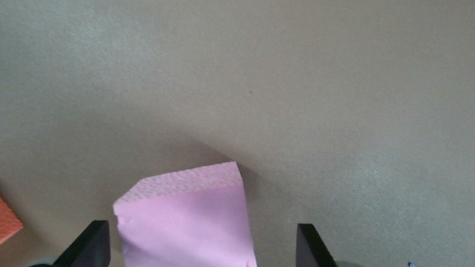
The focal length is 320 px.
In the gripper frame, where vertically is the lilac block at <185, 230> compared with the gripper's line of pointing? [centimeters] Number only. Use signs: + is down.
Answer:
-1.3
